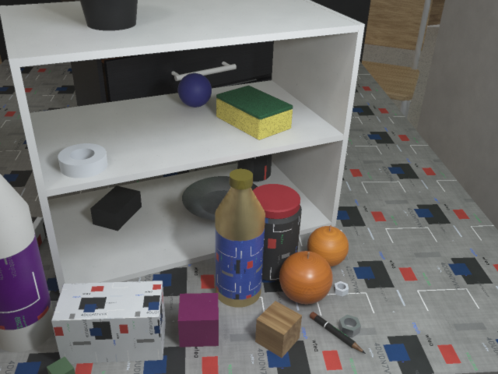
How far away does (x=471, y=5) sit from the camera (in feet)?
5.988

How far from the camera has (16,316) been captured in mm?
630

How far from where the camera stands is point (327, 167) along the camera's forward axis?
0.877m

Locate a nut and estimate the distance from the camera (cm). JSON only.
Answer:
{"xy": [352, 322], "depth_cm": 71.1}

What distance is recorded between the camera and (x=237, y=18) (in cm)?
73.5

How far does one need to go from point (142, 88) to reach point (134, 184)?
0.654 ft

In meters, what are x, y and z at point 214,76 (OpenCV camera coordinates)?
(-0.075, -0.239, 1.130)

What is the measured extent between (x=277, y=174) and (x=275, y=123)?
0.827ft

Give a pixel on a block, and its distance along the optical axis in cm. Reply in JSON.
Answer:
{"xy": [198, 319], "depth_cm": 65.2}

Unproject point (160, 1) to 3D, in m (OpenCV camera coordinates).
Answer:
(-0.136, -0.285, 0.806)

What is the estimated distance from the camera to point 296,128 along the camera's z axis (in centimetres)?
82.5

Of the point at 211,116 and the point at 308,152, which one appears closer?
the point at 211,116

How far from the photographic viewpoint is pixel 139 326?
0.622m

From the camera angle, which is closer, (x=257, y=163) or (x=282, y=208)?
(x=282, y=208)

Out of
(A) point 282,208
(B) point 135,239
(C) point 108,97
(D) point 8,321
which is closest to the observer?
(D) point 8,321

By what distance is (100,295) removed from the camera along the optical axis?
641 mm

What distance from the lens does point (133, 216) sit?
899 mm

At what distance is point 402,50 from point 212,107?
401.6cm

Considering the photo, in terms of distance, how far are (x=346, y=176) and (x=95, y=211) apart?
49.6 centimetres
